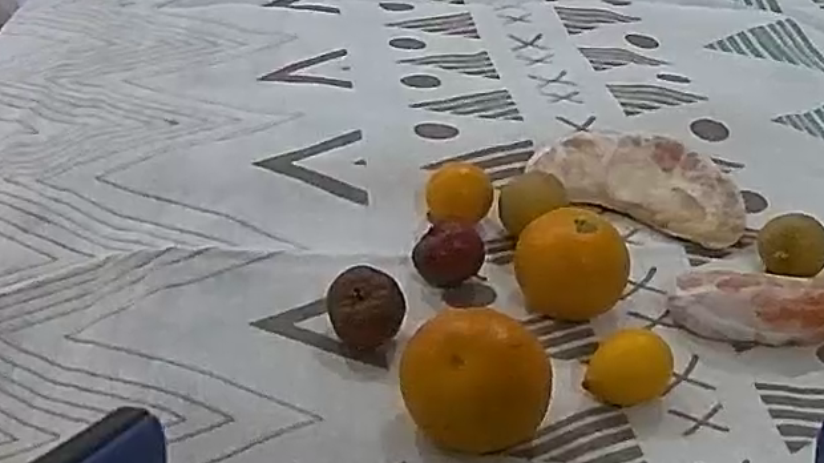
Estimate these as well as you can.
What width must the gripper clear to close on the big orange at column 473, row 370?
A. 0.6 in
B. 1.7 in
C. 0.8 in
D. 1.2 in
B. 1.7 in
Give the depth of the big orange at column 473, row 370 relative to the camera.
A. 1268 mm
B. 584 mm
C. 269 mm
C. 269 mm
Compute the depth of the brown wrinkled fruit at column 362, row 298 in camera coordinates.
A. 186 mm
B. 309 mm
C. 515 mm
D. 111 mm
B. 309 mm
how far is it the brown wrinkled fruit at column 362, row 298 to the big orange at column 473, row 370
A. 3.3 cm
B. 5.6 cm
B. 5.6 cm
